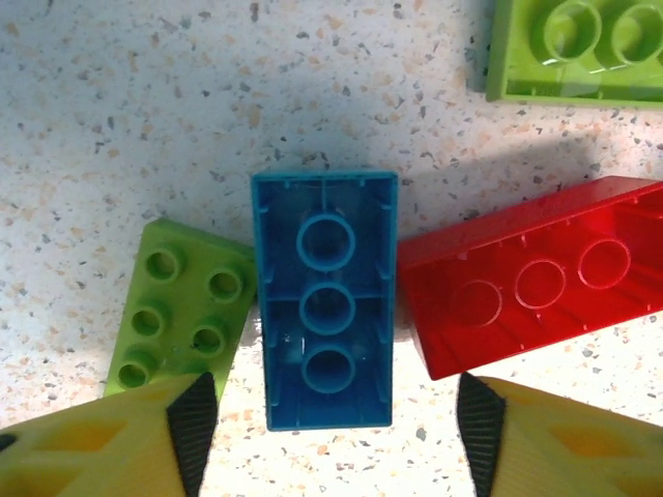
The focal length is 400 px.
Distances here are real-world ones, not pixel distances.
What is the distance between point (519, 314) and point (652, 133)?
6.3cm

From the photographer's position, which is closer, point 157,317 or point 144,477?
point 144,477

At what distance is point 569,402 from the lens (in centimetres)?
7.3

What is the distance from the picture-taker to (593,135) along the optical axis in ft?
0.357

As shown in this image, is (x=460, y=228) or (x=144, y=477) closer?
(x=144, y=477)

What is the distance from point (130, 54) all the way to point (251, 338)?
0.082 meters

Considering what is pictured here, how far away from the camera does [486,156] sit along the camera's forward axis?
10.9 cm

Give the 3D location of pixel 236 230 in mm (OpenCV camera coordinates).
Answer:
(-26, -5, 111)

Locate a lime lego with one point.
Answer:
(181, 316)

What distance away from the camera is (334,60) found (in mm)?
101

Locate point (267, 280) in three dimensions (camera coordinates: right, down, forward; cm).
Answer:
(-1.5, 0.7, 9.4)

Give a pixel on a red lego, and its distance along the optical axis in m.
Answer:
(534, 274), 0.099 m

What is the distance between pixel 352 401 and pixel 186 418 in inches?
1.69

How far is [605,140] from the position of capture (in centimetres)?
10.9

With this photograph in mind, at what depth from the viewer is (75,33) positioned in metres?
0.097

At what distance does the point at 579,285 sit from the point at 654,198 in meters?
0.026

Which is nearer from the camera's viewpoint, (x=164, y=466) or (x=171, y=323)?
(x=164, y=466)

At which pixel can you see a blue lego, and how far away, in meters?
[326, 300], 0.102 meters

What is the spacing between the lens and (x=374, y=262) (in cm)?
10.1

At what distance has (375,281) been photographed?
101mm
